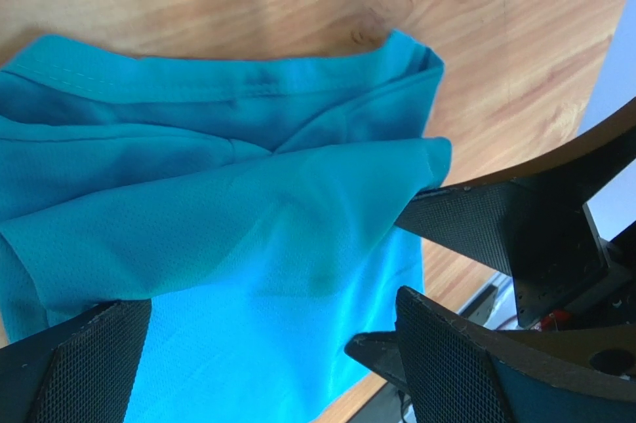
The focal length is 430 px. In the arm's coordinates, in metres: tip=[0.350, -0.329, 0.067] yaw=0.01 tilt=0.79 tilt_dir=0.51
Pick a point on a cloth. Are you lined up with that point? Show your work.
Cloth: pixel (198, 185)
Where the gripper would land if lowered vertically: (238, 270)
Gap right in the image ≈ -0.012 m
Gap up in the image ≈ 0.037 m
Image right, in the arm's axes = (cos(yaw), sin(yaw)) = (cos(0.01), sin(0.01)) = (1.000, 0.010)
Image up, in the arm's axes = (-sin(yaw), cos(yaw)) = (-0.010, 1.000)
Move = gap right · image right + gap up · image up = -0.012 · (1.000, 0.010) + 0.037 · (-0.010, 1.000) = (-0.012, 0.037) m
Target = tip + move = (0.350, -0.329) + (-0.012, 0.037) = (0.338, -0.292) m
Distance to move = √((-0.012)² + 0.037²) = 0.039 m
Lined up (within 0.02 m)? 0.039 ≥ 0.02, so no
